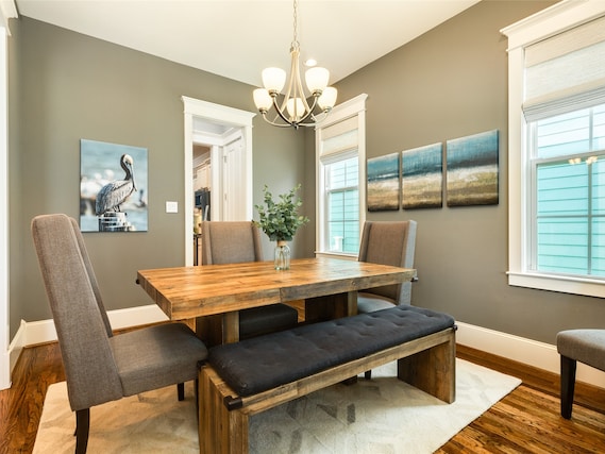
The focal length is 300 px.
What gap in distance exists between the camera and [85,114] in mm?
2840

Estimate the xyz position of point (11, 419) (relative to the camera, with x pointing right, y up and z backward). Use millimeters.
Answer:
(-1589, -1048, -1547)

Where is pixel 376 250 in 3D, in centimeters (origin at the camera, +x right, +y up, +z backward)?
(63, -20, -254)

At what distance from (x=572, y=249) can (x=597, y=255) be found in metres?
0.13

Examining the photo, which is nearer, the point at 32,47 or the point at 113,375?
the point at 113,375

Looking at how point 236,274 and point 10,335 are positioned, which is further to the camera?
point 10,335

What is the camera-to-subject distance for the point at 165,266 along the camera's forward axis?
3.27 metres

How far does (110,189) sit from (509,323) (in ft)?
12.5

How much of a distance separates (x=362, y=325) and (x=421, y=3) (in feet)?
8.90

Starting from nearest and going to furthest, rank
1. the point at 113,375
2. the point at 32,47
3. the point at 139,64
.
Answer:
1. the point at 113,375
2. the point at 32,47
3. the point at 139,64

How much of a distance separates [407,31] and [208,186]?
384cm

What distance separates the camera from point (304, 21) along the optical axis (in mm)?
2733

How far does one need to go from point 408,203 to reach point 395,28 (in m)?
1.70

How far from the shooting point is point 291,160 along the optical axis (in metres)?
4.36

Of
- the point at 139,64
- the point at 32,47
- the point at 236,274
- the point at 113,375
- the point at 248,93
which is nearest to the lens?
the point at 113,375

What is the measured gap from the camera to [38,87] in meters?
2.62

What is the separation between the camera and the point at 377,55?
3359mm

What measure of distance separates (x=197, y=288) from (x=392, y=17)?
2.91m

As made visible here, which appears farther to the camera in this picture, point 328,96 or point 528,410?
point 328,96

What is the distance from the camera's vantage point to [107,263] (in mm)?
2945

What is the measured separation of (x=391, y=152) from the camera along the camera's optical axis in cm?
327

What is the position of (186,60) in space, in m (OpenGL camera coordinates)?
(-1.34, 1.91, -3.34)

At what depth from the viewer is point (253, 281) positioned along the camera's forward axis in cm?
151
